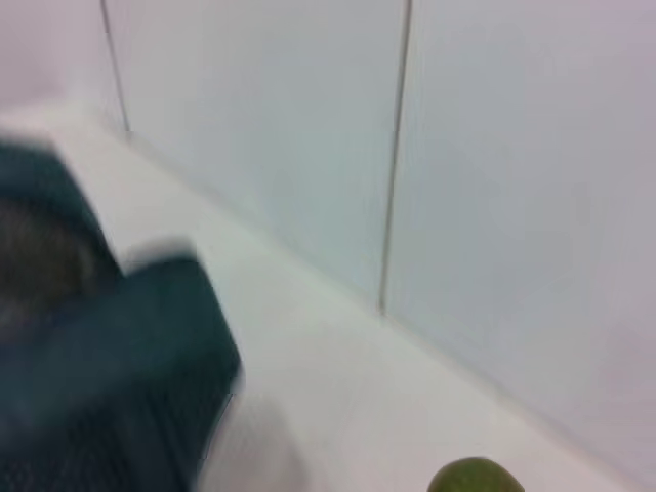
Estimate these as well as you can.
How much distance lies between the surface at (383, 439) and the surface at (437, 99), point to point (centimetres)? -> Estimated: 22.2cm.
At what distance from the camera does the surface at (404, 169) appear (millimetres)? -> About 443mm.
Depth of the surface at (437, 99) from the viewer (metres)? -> It's about 0.401m away.
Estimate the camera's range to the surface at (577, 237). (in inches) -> 14.6in or so.
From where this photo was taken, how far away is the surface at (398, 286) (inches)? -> It's roughly 19.6in from the lens.
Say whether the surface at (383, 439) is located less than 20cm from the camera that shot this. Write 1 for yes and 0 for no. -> 0
